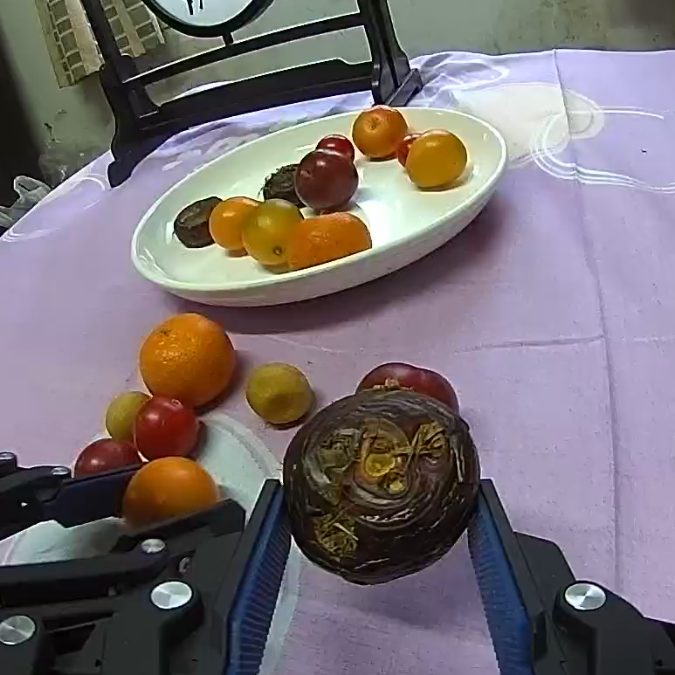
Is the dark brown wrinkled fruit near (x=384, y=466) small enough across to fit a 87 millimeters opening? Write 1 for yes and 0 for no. 1
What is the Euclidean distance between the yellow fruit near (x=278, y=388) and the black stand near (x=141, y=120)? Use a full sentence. The segment joining the yellow fruit near (x=278, y=388) and the black stand near (x=141, y=120) has a length of 556 millimeters.
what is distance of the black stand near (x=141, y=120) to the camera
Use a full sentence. The black stand near (x=141, y=120) lies at roughly 592 millimeters from the camera.
